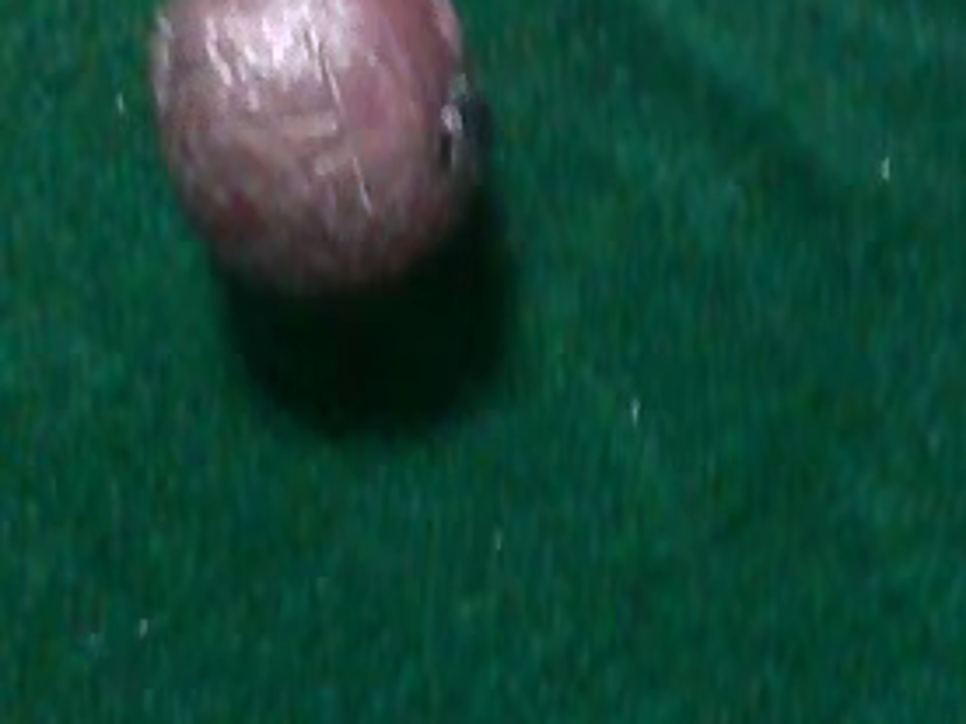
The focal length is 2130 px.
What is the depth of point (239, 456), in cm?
37.4
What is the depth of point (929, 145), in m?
0.393
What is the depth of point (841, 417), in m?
0.378
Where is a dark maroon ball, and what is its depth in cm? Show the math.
Pixel: (309, 57)
Edge pixels: (161, 146), (471, 74)
Apparent size = √((471 - 161)² + (146 - 74)²) = 318 px
Real size ≈ 5.1 cm
Distance = focal length × real size / apparent size = 2130 × 5.1 / 318 = 34.2 cm
